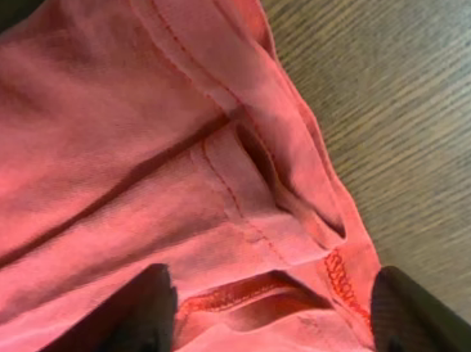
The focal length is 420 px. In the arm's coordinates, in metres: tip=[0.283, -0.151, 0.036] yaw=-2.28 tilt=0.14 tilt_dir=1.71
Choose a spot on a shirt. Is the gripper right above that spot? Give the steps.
Shirt: at (237, 161)
Spot straight below the gripper: (281, 198)
Gap right in the image ≈ -0.013 m
Gap up in the image ≈ 0.011 m
Image right, in the arm's axes = (cos(yaw), sin(yaw)) = (cos(-2.28), sin(-2.28)) = (-0.651, -0.759)
Image up, in the arm's axes = (-sin(yaw), cos(yaw)) = (0.759, -0.651)
Move = gap right * image right + gap up * image up = -0.013 * (-0.651, -0.759) + 0.011 * (0.759, -0.651) = (0.017, 0.003) m
New position = tip + move = (0.283, -0.151) + (0.017, 0.003) = (0.300, -0.148) m
Distance to move = sqrt(0.017^2 + 0.003^2) = 0.017 m
Lined up (within 0.02 m)? 0.017 < 0.02, so yes
